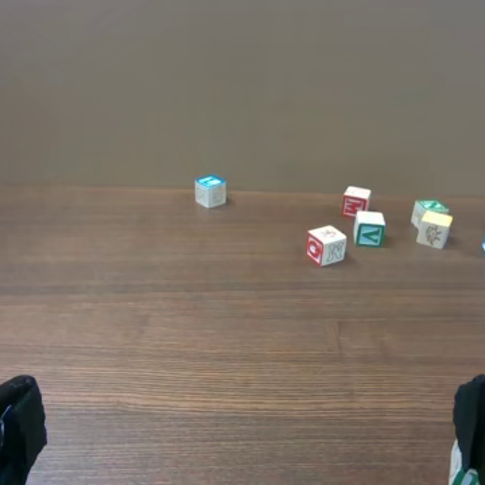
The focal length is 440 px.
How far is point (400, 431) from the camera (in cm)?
28.7
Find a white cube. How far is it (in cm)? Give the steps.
Pixel: (328, 240)
Edge pixels: (306, 245), (345, 245)
Size in the image = 345 - 306 = 39 px
True size ~ 4.1 cm
Depth = focal length * true size / size in the image = 440 * 4.1 / 39 = 46.3 cm
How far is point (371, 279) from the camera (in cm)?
44.2
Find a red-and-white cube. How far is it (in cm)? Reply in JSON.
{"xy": [357, 196], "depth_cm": 54.6}
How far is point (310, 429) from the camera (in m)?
0.29
